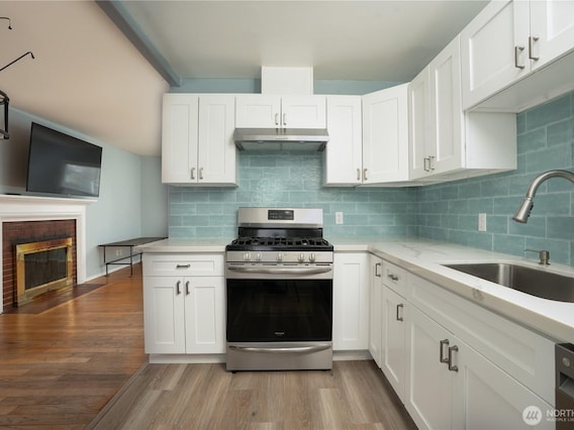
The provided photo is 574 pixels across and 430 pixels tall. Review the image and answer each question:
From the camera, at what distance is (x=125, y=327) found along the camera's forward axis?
3.04 metres

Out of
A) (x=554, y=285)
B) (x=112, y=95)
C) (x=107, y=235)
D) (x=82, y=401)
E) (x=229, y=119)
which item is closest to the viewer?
(x=554, y=285)

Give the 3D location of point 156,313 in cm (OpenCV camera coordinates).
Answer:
(-97, 73, 225)

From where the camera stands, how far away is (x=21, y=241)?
3.91m

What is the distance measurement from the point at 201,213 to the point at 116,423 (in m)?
1.63

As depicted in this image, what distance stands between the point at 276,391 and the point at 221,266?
0.91 m

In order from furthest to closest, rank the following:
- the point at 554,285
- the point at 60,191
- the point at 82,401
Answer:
the point at 60,191 → the point at 82,401 → the point at 554,285

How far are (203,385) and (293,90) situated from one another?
244cm

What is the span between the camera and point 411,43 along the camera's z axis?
7.65ft

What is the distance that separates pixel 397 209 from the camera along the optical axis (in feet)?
9.32

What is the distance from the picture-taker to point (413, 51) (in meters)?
2.45

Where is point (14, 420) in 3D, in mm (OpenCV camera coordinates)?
(-1526, 1153, 1715)

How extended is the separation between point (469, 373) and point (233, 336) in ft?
5.18

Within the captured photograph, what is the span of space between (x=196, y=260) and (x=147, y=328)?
2.06 feet

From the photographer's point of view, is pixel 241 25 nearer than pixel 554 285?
No

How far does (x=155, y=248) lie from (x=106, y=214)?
4.21 m

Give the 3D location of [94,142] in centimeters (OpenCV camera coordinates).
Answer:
(-338, -127, 535)

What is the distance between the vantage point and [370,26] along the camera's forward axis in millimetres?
2121

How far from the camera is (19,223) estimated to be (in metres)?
3.89

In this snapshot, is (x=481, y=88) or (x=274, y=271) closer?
(x=481, y=88)

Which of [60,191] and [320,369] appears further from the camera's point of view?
[60,191]

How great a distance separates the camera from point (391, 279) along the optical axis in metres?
1.80

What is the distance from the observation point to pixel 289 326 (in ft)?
7.16
